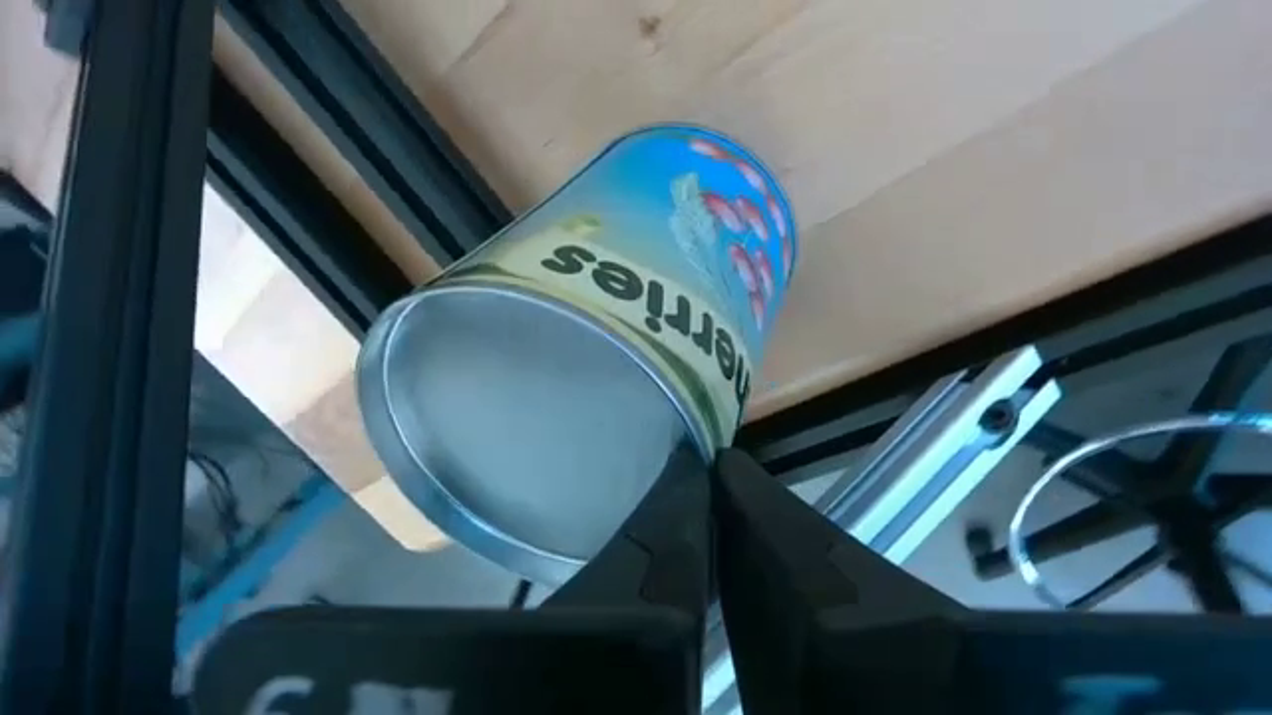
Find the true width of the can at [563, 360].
4.8 cm wide.
